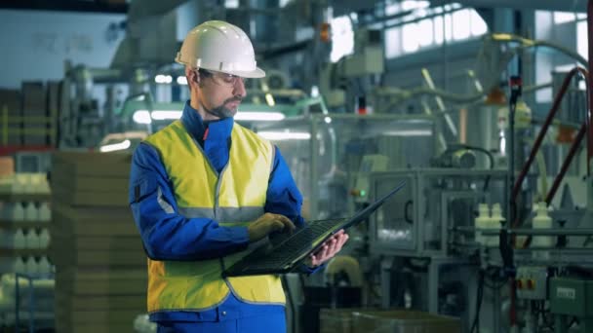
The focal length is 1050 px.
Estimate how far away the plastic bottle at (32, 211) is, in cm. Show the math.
Endpoints: (31, 201), (31, 221)
Actual span ≈ 15.6 cm
Apparent span = 221 - 201 = 20 px
Depth = focal length · actual span / apparent span = 1050 · 15.6 / 20 = 819.0 cm
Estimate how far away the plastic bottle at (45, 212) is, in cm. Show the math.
Endpoints: (44, 202), (44, 221)
Actual span ≈ 15.4 cm
Apparent span = 221 - 202 = 19 px
Depth = focal length · actual span / apparent span = 1050 · 15.4 / 19 = 851.1 cm
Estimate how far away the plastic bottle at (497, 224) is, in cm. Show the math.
Endpoints: (499, 203), (493, 246)
Actual span ≈ 24.8 cm
Apparent span = √((499 - 493)² + (246 - 203)²) = 43 px
Depth = focal length · actual span / apparent span = 1050 · 24.8 / 43 = 605.6 cm
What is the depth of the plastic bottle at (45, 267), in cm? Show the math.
Endpoints: (44, 256), (45, 277)
Actual span ≈ 16.1 cm
Apparent span = √((45 - 44)² + (277 - 256)²) = 21 px
Depth = focal length · actual span / apparent span = 1050 · 16.1 / 21 = 805.0 cm
